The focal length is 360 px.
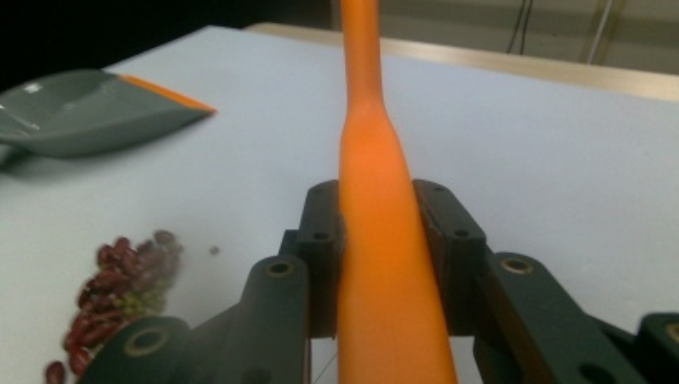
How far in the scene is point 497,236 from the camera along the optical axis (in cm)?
18.8

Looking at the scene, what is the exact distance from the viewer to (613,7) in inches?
42.25

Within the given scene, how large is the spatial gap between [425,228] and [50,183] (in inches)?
12.02

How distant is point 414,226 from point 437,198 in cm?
1.2

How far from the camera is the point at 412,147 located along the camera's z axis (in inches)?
10.18

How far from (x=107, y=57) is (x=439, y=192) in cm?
86.6

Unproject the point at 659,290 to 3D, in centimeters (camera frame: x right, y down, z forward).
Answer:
(14.1, 4.3, 15.6)

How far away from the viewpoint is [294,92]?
351mm

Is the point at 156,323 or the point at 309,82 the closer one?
the point at 156,323

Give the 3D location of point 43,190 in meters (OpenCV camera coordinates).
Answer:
(-0.219, -0.001, 0.268)

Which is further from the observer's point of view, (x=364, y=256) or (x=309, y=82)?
(x=309, y=82)

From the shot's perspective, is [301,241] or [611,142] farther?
[611,142]

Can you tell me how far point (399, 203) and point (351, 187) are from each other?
0.014m

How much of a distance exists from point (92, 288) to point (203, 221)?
65mm

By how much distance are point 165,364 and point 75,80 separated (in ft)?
1.459

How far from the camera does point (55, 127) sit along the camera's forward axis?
1.122 feet

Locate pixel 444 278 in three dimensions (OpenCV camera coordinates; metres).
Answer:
(0.022, 0.018, 0.077)

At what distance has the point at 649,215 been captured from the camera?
188 millimetres

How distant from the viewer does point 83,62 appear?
28.03 inches

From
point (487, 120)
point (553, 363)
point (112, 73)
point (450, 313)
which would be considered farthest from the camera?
point (112, 73)

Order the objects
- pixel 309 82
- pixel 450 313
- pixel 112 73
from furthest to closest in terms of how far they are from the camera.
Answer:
pixel 112 73 > pixel 309 82 > pixel 450 313

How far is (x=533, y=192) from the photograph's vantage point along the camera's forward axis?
0.211m

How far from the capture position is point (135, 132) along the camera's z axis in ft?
0.961
